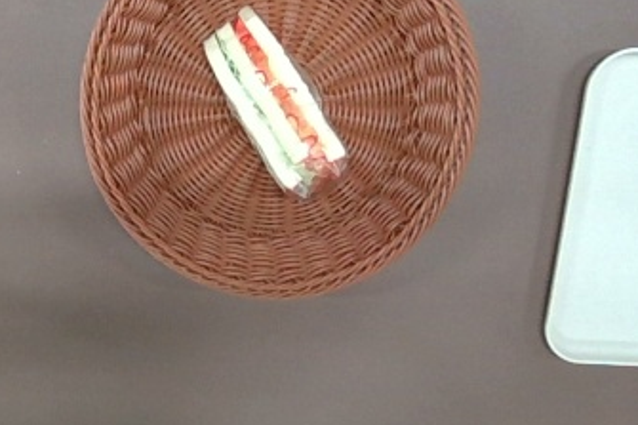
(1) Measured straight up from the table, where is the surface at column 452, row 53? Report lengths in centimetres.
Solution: 5.8 cm
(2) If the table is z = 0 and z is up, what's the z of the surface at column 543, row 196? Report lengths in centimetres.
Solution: 0.0 cm
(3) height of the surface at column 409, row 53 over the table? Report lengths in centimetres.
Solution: 1.6 cm
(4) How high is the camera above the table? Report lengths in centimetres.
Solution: 60.7 cm
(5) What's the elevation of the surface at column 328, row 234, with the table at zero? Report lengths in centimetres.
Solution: 1.9 cm
